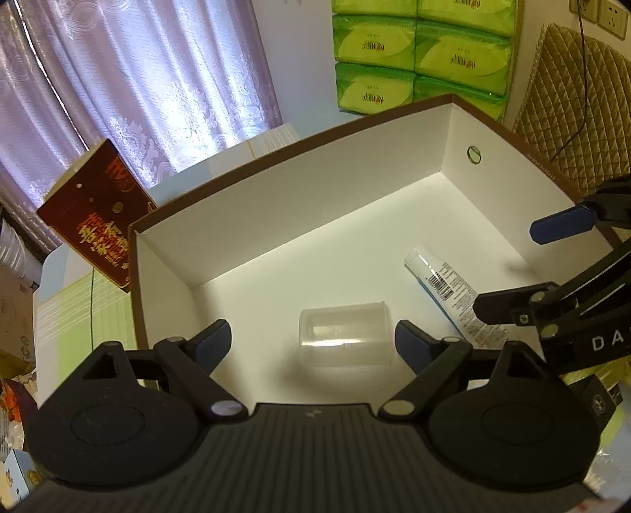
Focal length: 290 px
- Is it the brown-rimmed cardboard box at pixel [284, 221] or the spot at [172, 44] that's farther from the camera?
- the spot at [172, 44]
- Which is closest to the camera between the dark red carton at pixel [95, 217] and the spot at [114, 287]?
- the dark red carton at pixel [95, 217]
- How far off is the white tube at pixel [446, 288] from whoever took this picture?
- 24.2 centimeters
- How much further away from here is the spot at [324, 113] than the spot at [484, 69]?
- 18.8 centimeters
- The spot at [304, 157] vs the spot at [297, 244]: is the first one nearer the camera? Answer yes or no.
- yes
